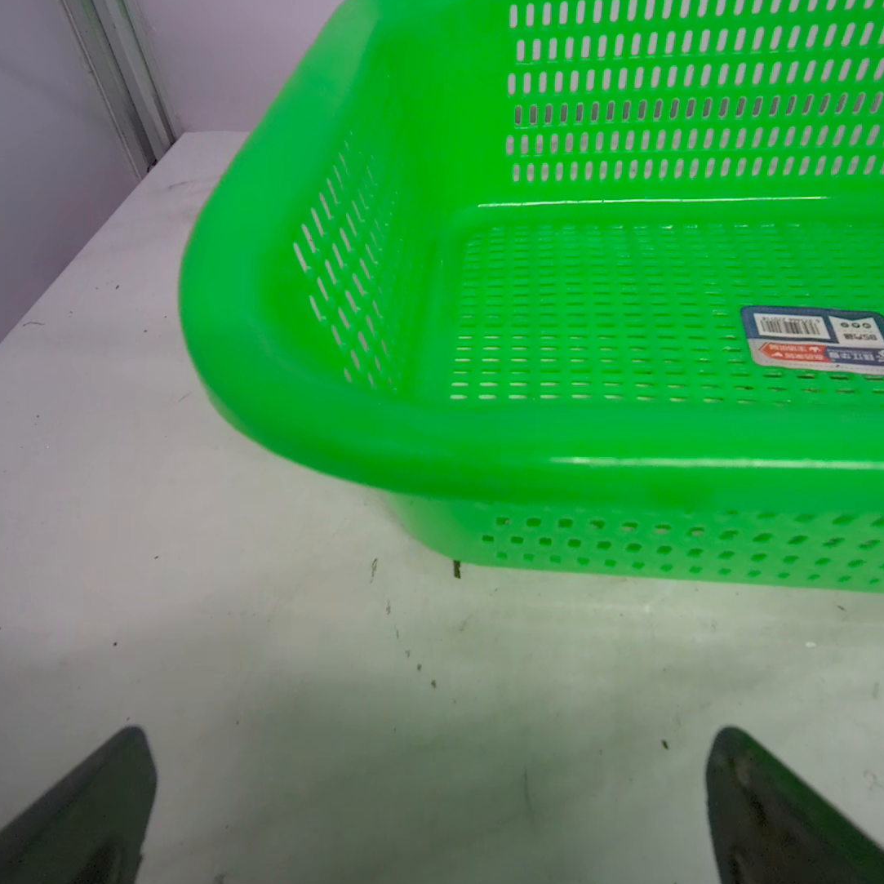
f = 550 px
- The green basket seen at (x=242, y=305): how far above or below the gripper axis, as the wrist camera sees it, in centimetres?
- up 6.3 cm
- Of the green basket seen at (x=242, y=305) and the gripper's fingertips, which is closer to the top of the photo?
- the green basket seen at (x=242, y=305)
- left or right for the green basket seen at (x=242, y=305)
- left
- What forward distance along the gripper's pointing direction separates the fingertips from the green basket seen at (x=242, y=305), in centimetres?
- 4.7 cm
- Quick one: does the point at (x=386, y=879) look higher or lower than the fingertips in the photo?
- lower
